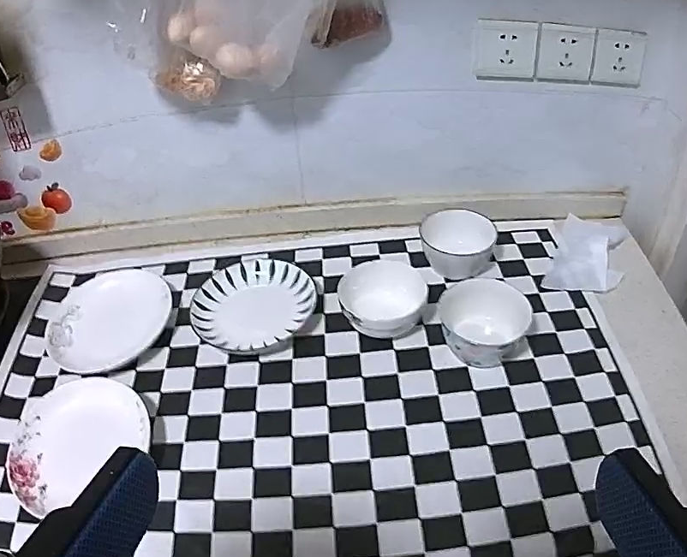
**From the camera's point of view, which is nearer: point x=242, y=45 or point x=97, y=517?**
point x=97, y=517

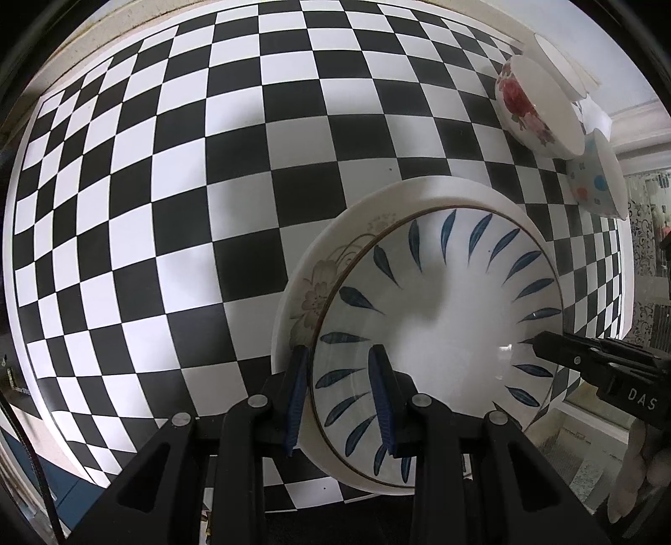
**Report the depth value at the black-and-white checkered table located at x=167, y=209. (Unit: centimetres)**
approximately 14.0 centimetres

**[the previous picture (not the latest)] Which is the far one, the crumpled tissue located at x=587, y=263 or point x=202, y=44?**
the crumpled tissue located at x=587, y=263

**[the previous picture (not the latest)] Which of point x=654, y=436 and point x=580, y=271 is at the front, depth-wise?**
point x=654, y=436

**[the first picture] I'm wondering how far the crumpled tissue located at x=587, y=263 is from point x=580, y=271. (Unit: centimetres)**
approximately 1.9 centimetres

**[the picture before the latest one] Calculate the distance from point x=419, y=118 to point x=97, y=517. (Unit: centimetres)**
approximately 73.1 centimetres

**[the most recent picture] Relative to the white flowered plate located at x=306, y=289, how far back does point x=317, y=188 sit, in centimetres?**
approximately 4.2 centimetres

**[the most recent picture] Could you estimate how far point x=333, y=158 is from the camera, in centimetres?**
approximately 15.7 centimetres

